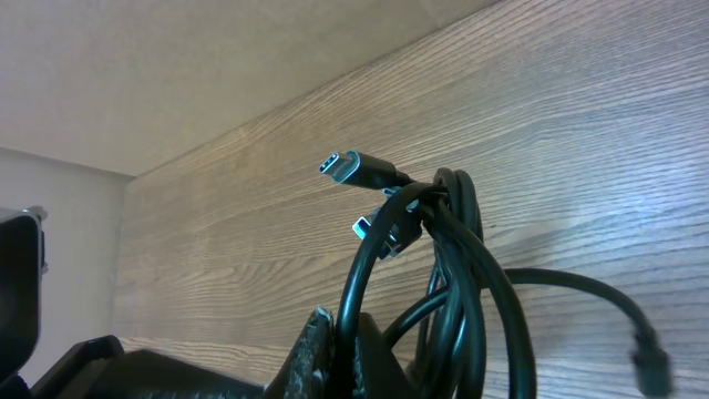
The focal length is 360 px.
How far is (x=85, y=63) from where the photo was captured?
1.556ft

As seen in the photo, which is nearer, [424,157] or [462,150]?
[462,150]

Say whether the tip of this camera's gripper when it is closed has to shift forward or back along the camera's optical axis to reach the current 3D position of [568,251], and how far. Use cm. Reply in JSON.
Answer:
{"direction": "forward", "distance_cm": 22.6}

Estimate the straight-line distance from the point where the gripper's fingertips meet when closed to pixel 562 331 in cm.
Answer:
29.8

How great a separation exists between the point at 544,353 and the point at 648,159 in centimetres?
18.9

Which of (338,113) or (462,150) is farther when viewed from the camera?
(338,113)

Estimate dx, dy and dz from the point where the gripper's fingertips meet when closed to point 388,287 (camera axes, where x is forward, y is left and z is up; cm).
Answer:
(32.8, -4.4, -7.1)

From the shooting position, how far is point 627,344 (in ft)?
0.937

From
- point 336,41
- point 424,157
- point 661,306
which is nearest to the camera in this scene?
point 661,306

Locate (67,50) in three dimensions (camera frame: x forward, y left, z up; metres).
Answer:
(0.449, 0.359, 0.186)

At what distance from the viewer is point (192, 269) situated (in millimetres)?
677

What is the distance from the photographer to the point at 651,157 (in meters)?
0.297

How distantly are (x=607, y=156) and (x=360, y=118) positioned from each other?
287 millimetres

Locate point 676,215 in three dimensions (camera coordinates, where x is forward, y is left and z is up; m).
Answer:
(0.281, -0.257, -0.014)

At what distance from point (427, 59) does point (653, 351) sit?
365 millimetres

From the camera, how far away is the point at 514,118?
0.369 meters

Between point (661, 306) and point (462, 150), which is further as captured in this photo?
point (462, 150)

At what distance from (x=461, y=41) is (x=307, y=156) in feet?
0.856

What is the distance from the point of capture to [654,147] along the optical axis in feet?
0.975

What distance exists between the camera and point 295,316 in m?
0.502

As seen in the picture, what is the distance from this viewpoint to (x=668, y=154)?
0.290m

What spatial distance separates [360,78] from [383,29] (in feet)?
0.266

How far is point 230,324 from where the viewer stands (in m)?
0.581

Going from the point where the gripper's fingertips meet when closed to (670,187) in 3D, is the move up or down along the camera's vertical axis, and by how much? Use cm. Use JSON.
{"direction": "up", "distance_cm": 4.3}

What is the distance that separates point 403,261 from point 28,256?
36.0 cm

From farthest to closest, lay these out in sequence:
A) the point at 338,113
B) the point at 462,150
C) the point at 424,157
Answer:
the point at 338,113 > the point at 424,157 > the point at 462,150

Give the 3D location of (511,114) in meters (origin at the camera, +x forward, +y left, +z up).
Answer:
(0.372, -0.166, 0.086)
